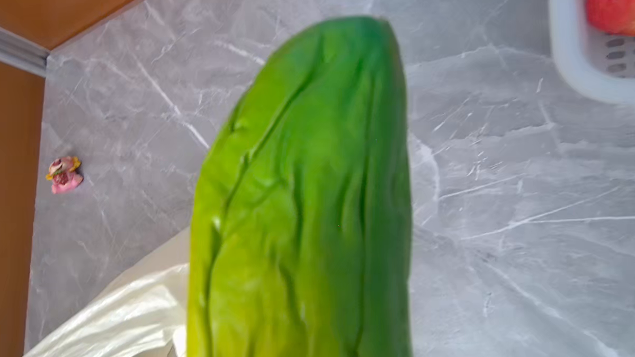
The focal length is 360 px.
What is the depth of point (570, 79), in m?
0.21
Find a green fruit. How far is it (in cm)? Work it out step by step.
Pixel: (300, 258)
Edge pixels: (190, 271), (409, 268)
Span in the image = √((409 − 190)² + (271 − 268)²) = 219 px
Real span ≈ 4.2 cm
Depth = focal length × real span / span in the image = 360 × 4.2 / 219 = 6.9 cm
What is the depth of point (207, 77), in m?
0.51
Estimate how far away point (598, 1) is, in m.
0.25
